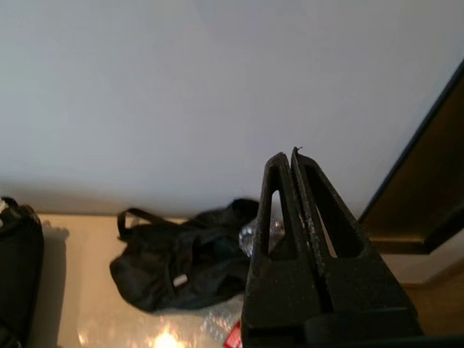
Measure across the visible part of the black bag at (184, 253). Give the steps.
Real size ≈ 21.8 cm
Opposite edges: (182, 223), (190, 309)
Size in pixels = √((190 - 182)² + (309 - 223)²) = 86 px
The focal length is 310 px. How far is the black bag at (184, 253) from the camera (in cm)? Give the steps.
Distance from the camera = focal length × real size / size in pixels = 310 × 21.8 / 86 = 78.6 cm
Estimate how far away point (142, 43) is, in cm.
47.9
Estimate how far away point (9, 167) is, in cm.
73.0
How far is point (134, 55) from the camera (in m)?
0.494
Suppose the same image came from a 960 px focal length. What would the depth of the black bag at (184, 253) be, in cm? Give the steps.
Distance from the camera = focal length × real size / size in pixels = 960 × 21.8 / 86 = 243.3 cm
